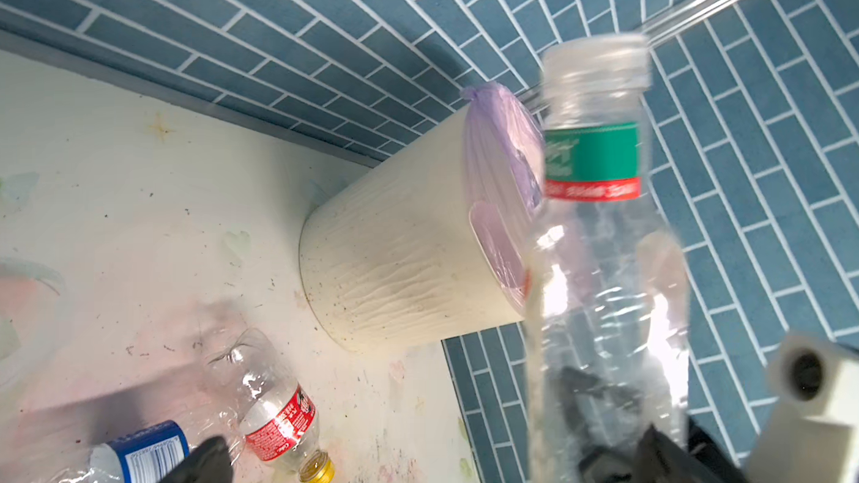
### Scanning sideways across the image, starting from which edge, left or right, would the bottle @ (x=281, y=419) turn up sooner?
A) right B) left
B

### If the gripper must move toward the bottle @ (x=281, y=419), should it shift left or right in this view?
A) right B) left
B

